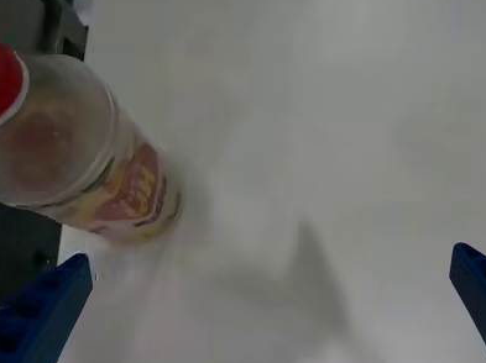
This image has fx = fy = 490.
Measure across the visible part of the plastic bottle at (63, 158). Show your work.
Physical size ≈ 6.5 cm
Endpoints: (44, 214), (94, 73)
Apparent size = √((94 − 44)² + (214 − 73)²) = 150 px
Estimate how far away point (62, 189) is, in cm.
19.6
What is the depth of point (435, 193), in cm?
33.7
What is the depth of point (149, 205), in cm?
27.7
